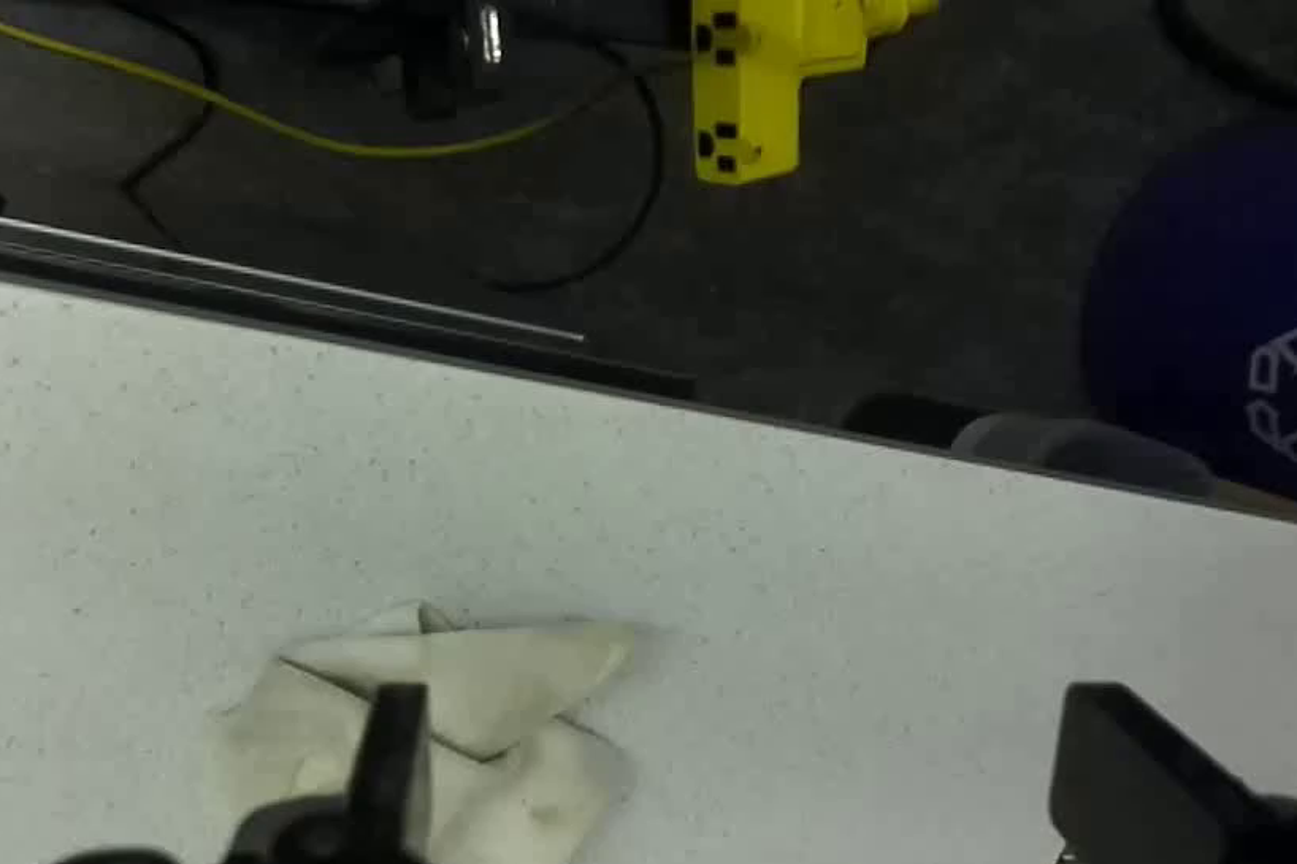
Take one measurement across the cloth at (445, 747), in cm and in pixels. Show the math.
Physical span: about 16.9 cm
Edges: (216, 725), (617, 764)
Span in pixels = sqrt((617 - 216)^2 + (764 - 725)^2) = 403 px
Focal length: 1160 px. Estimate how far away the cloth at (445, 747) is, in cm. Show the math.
Depth = focal length * physical span / span in pixels = 1160 * 16.9 / 403 = 48.6 cm
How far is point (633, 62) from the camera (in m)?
1.263
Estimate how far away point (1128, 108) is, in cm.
143.0
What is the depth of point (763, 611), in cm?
50.3
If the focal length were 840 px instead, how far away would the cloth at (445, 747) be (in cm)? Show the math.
Depth = focal length * physical span / span in pixels = 840 * 16.9 / 403 = 35.2 cm
